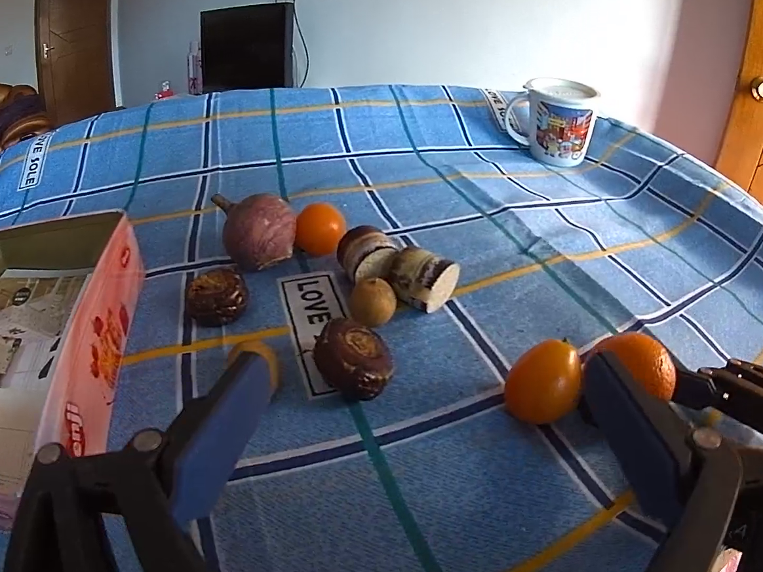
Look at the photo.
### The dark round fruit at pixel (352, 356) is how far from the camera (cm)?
16.4

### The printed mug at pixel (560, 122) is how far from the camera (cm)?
44.4

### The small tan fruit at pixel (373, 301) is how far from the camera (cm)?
20.7

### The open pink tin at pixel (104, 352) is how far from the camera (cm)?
14.4

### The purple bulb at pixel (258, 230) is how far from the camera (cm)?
22.1

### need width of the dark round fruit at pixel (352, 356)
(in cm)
3.6

